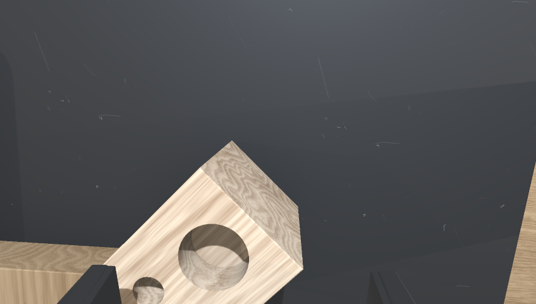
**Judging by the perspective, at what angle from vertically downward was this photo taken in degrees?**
10

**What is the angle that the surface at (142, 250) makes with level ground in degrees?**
0

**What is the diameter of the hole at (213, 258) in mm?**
29

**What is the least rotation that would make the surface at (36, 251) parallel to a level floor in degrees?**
90

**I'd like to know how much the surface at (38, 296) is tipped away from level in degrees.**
0

